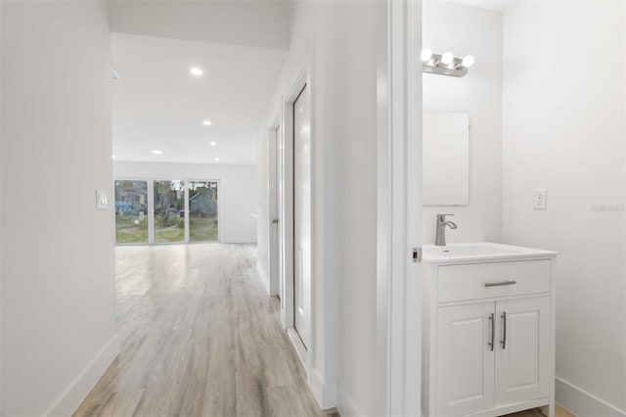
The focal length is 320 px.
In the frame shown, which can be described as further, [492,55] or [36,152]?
[492,55]

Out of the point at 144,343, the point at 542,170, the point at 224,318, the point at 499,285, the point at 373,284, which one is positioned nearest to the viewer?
the point at 373,284

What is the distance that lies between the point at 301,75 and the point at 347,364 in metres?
1.79

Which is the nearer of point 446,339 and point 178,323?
point 446,339

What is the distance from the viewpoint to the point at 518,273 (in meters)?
1.60

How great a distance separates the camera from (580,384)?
1759 millimetres

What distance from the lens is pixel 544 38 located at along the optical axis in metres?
1.99

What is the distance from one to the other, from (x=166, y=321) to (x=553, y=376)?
2.96 m

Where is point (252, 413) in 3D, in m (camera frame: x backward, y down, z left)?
(-1.67, 1.08, 0.32)

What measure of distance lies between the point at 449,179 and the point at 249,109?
9.07ft

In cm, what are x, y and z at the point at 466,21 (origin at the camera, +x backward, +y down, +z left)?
(-215, -127, -104)

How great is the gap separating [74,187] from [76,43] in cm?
82

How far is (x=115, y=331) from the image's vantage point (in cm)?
236

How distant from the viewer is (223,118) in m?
4.49

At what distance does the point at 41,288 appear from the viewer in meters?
1.46

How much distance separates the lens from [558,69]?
1915 millimetres

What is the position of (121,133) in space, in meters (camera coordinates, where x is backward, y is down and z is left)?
(-5.50, -1.30, 3.31)

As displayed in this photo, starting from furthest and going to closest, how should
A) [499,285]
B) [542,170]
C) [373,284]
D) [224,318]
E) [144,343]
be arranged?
1. [224,318]
2. [144,343]
3. [542,170]
4. [499,285]
5. [373,284]

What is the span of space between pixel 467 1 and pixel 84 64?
2.45 meters

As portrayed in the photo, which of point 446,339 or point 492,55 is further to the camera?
point 492,55

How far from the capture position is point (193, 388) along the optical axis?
1897mm

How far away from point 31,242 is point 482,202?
8.40 feet

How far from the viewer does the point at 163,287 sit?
429cm
